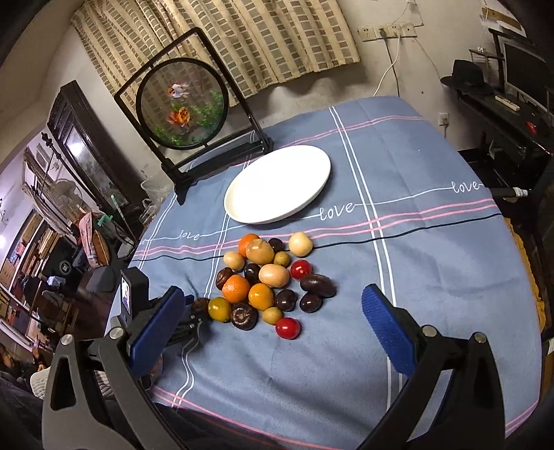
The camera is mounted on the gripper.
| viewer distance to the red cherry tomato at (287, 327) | 9.9 inches |
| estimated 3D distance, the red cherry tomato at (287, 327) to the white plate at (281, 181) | 13.3 inches |
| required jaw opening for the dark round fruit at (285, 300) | 1.2 inches |
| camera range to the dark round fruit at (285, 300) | 11.1 inches |
